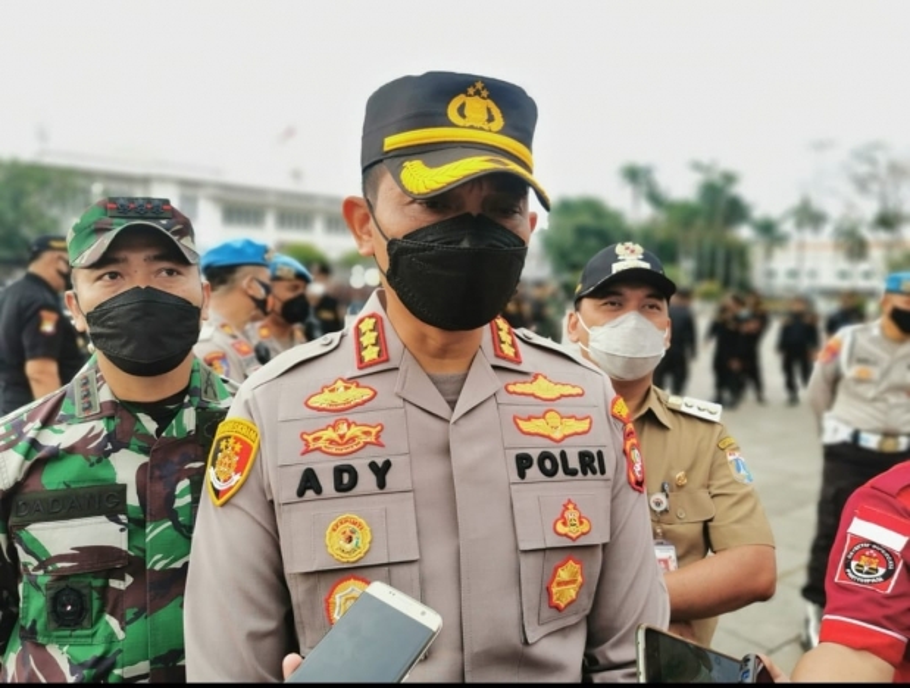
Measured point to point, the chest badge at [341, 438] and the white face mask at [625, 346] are 25 inches apart.
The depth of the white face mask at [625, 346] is 60 inches.
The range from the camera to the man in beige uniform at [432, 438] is 41 inches.
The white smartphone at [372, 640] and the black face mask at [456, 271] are 14 inches apart.
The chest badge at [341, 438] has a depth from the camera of 40 inches.
